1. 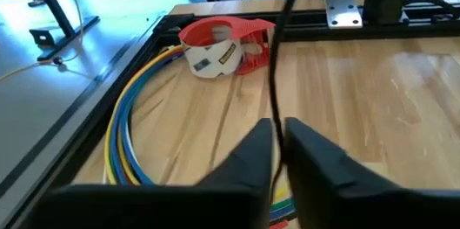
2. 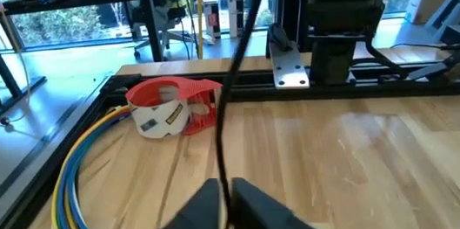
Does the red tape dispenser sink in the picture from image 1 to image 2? yes
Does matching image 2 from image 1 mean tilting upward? yes
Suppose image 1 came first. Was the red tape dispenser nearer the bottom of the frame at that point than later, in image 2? no
